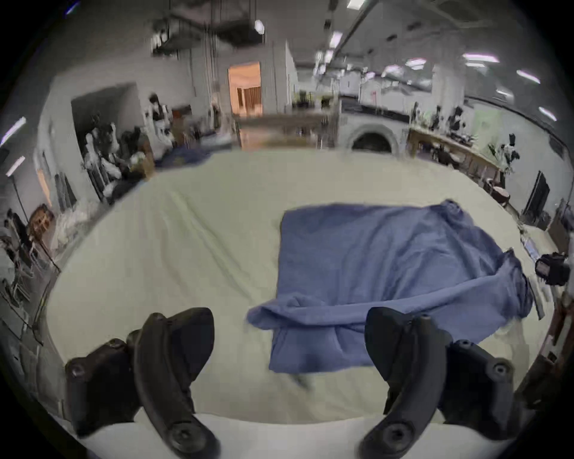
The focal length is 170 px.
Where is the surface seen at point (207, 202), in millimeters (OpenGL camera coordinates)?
(-217, 75, -431)

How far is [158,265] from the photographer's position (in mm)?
268

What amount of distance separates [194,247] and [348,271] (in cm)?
28.7

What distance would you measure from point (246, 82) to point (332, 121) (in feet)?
18.416

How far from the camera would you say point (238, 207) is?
16.09 inches

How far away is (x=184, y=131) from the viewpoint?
3.201 metres

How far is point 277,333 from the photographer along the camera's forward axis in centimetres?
18.9

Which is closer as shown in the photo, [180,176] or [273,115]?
[180,176]

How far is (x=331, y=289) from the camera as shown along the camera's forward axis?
0.231 meters

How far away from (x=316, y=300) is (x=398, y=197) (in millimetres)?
421

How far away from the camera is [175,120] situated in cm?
335.6

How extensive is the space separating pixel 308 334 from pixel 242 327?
0.086 meters

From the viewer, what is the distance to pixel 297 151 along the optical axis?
0.819 metres

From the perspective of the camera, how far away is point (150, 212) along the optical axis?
0.412m

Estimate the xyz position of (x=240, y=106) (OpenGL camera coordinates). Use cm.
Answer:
(-166.2, 442.3, -489.7)

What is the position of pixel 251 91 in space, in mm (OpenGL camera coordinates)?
(-1248, 4777, -4538)

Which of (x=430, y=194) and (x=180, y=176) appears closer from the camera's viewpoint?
(x=430, y=194)

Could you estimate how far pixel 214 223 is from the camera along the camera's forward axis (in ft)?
1.191

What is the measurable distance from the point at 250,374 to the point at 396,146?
61.45 inches

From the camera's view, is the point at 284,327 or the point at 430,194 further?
the point at 430,194

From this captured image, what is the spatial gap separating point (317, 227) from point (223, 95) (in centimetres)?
658.1

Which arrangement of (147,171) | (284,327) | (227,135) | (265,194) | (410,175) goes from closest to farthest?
(284,327) → (265,194) → (410,175) → (147,171) → (227,135)

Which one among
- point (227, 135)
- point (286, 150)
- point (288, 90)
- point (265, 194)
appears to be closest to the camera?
point (265, 194)
